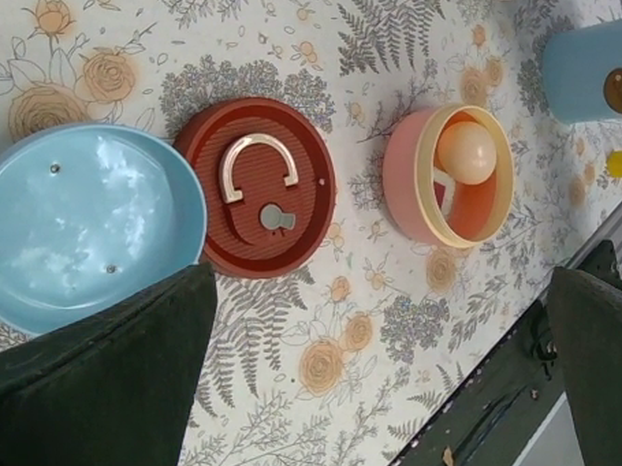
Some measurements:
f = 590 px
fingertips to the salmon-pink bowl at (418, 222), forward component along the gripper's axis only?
About 19.9 centimeters.

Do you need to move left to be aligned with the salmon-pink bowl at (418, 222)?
Nope

